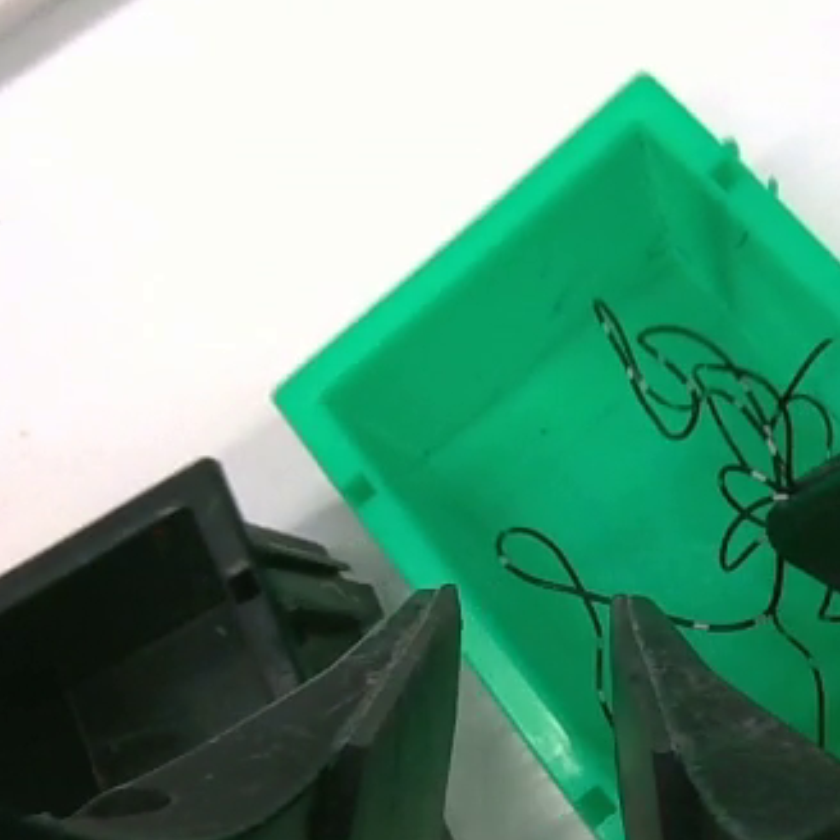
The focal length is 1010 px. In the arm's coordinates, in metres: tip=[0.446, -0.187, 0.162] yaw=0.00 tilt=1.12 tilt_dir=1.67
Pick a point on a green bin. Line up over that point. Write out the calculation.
Green bin: at (462, 244)
Spot straight below the gripper: (664, 666)
Gap right in the image ~ -0.034 m
Gap up in the image ~ 0.095 m
Image right, in the arm's axes = (cos(yaw), sin(yaw)) = (cos(0.00), sin(0.00)) = (1.000, 0.000)
Image up, in the arm's axes = (-sin(yaw), cos(yaw)) = (0.000, 1.000)
Move = gap right * image right + gap up * image up = -0.034 * (1.000, 0.000) + 0.095 * (0.000, 1.000) = (-0.034, 0.095) m
New position = tip + move = (0.446, -0.187) + (-0.034, 0.095) = (0.412, -0.092) m
Length of the move = sqrt((-0.034)**2 + 0.095**2) = 0.101 m
Lined up before the move (within 0.02 m)? 0.101 >= 0.02, so no
